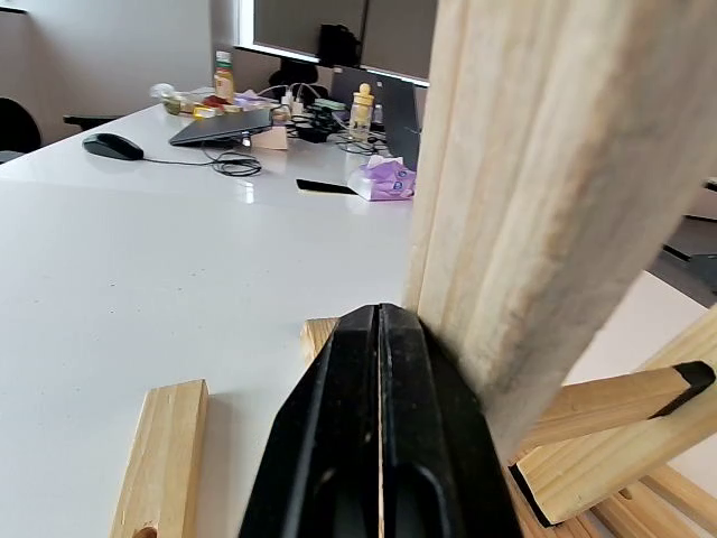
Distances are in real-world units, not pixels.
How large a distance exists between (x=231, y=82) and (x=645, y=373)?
1.42m

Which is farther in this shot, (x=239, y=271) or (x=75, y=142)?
(x=75, y=142)

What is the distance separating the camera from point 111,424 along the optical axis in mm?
218

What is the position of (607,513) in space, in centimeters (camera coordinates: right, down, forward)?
(15.0, 14.1, 21.4)

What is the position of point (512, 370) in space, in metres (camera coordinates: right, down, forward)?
(0.028, 0.016, 0.068)

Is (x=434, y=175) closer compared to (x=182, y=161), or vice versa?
(x=434, y=175)

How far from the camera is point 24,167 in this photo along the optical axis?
52.7cm

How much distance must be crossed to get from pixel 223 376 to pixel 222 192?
434 mm

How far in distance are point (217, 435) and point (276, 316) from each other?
134 millimetres

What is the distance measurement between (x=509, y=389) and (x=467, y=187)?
0.04m

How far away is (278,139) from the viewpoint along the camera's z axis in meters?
0.93

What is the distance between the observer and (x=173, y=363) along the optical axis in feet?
0.88

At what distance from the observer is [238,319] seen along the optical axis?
325 mm

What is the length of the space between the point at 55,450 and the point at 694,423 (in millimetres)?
327

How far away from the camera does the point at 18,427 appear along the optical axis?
0.20 meters

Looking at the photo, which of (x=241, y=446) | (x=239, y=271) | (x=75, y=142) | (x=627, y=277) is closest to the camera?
(x=627, y=277)

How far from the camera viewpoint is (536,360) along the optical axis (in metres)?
0.07

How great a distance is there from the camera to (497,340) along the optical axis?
2.58 inches

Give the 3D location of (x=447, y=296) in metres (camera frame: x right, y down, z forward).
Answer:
(0.017, 0.001, 0.077)

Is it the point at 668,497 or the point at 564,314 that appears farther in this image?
the point at 668,497

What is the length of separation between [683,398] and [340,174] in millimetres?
818

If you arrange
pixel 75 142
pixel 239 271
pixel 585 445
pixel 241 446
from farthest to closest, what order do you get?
pixel 75 142
pixel 239 271
pixel 241 446
pixel 585 445

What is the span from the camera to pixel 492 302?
6.5cm
